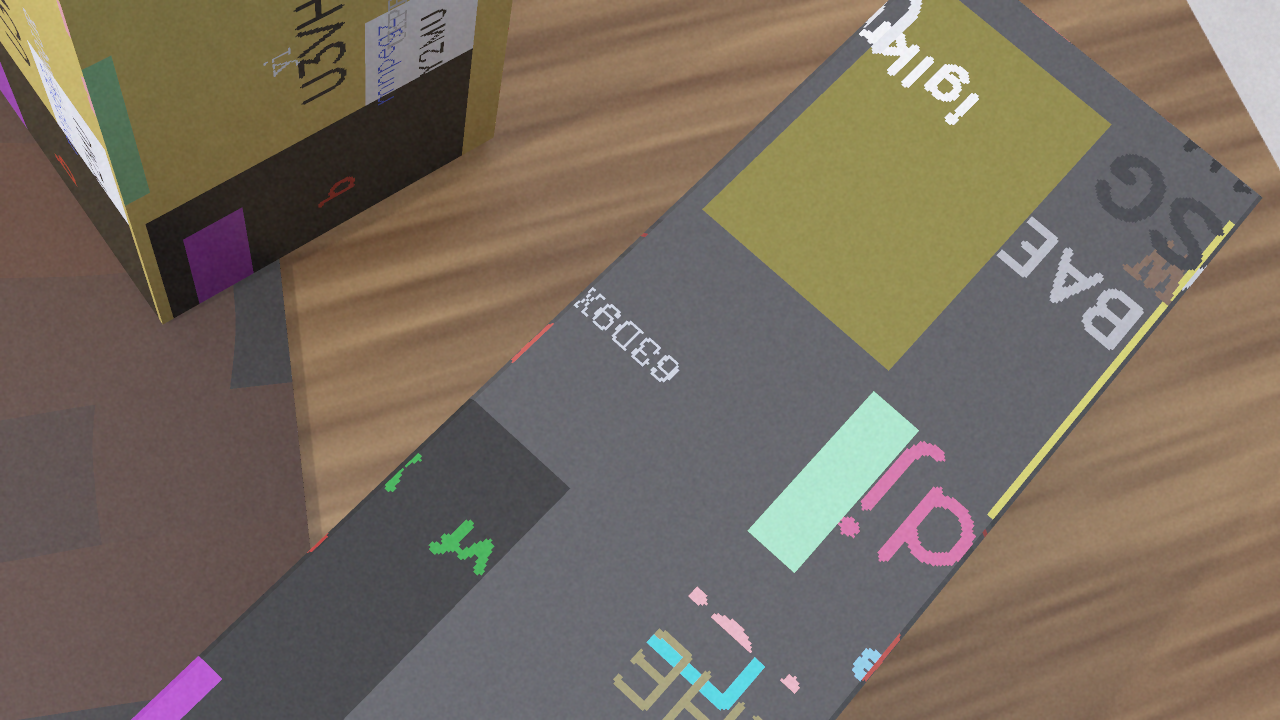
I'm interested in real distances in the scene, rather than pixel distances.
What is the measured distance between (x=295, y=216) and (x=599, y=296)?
0.08 m

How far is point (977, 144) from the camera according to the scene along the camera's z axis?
0.808 feet

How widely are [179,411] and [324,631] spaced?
90 mm

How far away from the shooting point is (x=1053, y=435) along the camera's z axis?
0.750 feet

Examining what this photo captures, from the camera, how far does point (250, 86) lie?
0.23m

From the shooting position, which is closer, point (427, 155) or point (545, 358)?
point (545, 358)

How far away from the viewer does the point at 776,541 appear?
0.707ft

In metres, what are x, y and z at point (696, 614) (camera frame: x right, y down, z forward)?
(0.008, 0.035, 0.210)

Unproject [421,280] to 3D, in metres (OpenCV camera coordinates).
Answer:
(-0.042, -0.015, 0.296)

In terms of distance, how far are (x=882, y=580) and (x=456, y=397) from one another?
0.10 m

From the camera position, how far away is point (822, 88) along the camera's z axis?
24.5 centimetres

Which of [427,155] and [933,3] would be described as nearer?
[933,3]

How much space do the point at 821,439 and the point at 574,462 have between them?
3.6 centimetres

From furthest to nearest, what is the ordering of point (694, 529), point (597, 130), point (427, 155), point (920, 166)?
point (597, 130) > point (427, 155) > point (920, 166) > point (694, 529)

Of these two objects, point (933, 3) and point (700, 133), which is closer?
point (933, 3)

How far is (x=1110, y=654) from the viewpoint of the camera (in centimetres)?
28.9

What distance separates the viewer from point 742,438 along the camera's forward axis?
221 mm

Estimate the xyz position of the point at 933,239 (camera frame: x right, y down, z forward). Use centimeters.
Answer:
(4.5, -1.9, 23.8)

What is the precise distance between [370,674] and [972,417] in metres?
0.10

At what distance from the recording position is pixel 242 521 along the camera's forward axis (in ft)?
0.89

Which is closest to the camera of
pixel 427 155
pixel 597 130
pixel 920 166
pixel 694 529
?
pixel 694 529

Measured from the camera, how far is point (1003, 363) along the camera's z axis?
0.23 meters

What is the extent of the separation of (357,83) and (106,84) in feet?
0.17
